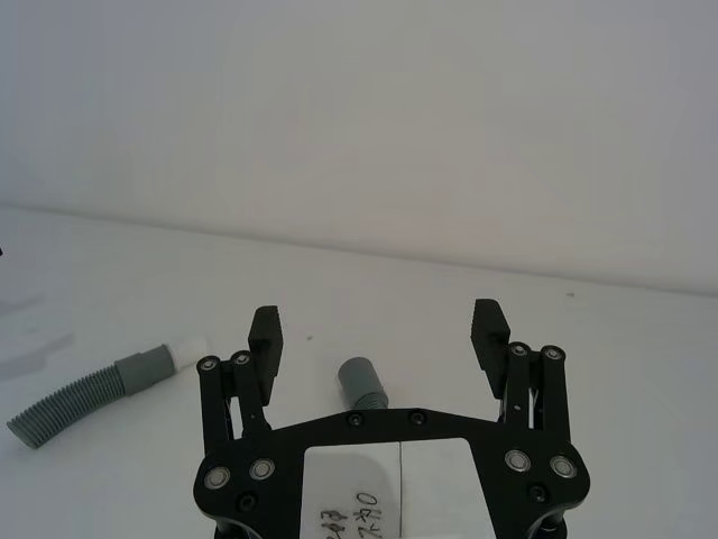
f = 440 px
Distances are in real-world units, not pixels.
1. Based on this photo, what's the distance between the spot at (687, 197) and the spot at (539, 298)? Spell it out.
one hundred sixty-three millimetres
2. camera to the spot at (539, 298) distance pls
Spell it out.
four hundred thirty-seven millimetres
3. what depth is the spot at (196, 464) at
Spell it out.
two hundred seventy-five millimetres
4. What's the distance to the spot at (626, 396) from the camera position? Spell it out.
three hundred thirty-eight millimetres
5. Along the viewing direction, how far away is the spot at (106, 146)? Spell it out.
four hundred eighty-one millimetres
